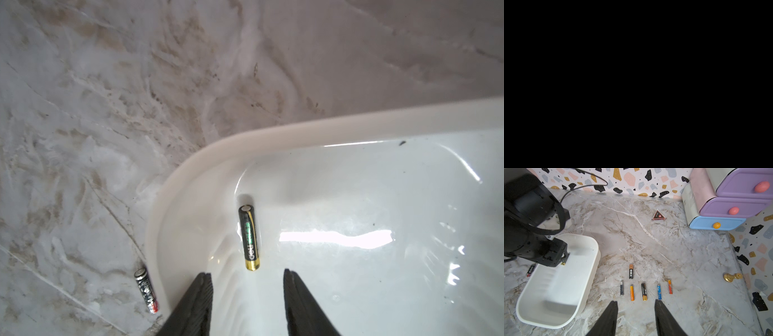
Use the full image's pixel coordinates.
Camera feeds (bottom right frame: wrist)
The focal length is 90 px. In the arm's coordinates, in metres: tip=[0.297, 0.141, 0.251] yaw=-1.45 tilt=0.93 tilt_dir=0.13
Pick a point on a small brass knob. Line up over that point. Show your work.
Small brass knob: pixel (731, 276)
Spot straight below the gripper: (637, 303)
Gap right in the picture ≈ 0.322 m
Gap up in the picture ≈ 0.079 m
Picture right, in the arm's axes = (cos(yaw), sin(yaw)) = (cos(-1.45), sin(-1.45)) = (0.121, -0.993)
Picture up, in the arm's axes = (-sin(yaw), cos(yaw)) = (0.993, 0.121)
Move = gap right × picture right + gap up × picture up = 0.322 × (0.121, -0.993) + 0.079 × (0.993, 0.121) = (0.117, -0.310) m
Target = tip + move = (0.297, 0.141) + (0.117, -0.310) = (0.414, -0.169) m
Length of the move = √(0.117² + (-0.310)²) = 0.331 m
Lined up before the move (within 0.02 m)? 0.331 ≥ 0.02, so no
